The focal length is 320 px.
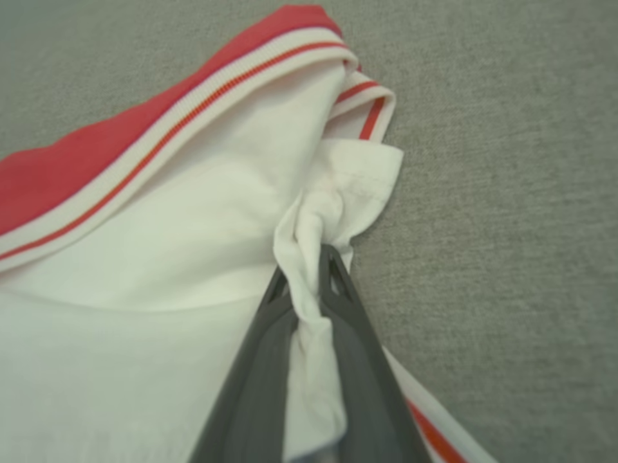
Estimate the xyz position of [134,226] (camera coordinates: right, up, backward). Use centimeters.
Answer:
(-5.5, 0.2, -9.9)

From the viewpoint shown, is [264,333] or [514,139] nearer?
[264,333]

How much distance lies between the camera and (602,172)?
8.6 cm

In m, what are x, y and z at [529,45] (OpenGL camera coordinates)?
(0.078, 0.066, -0.111)

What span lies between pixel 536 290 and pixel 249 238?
0.243 feet

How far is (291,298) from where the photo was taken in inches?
3.06

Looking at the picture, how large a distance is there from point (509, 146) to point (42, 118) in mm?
209

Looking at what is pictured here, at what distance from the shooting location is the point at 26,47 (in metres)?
0.216

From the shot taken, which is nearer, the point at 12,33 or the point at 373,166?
the point at 373,166

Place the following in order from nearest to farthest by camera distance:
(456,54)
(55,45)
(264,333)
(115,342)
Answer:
(264,333) < (115,342) < (456,54) < (55,45)

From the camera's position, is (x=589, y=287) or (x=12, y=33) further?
(x=12, y=33)

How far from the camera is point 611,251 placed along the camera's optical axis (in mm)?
77

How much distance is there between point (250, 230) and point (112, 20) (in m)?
0.207

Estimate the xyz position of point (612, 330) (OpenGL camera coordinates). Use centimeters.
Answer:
(6.8, -2.2, -7.1)

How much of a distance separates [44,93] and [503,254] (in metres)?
0.232

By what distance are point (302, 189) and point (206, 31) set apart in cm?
12.3

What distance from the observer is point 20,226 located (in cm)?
10.9

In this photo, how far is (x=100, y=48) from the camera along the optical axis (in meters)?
0.180

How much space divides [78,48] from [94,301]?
18.3 cm

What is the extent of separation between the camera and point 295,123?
9.3 centimetres

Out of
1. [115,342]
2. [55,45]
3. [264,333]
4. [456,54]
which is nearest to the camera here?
[264,333]

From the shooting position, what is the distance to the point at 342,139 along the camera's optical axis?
0.101 m

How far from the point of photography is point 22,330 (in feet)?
0.324
